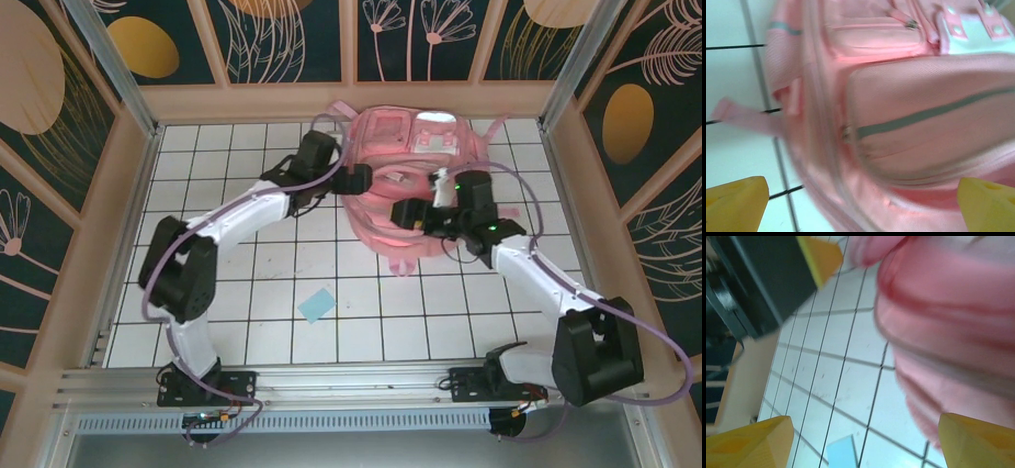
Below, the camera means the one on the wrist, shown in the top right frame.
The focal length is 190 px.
the loose pink strap @ 747,118 grip opening (centimeters): 2.6
approx. length of the loose pink strap @ 747,118 (centimeters): 7.9
depth at the loose pink strap @ 747,118 (centimeters): 22.7
